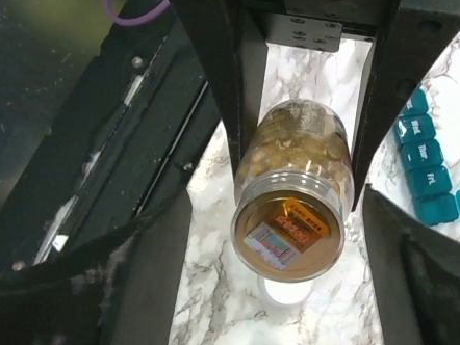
**Would the lid at 287,239 make it through a 0.06 meters-wide passage?**
yes

**camera to the lid at 287,239 distance pls
Roughly is fine.**
The depth is 0.14 meters.

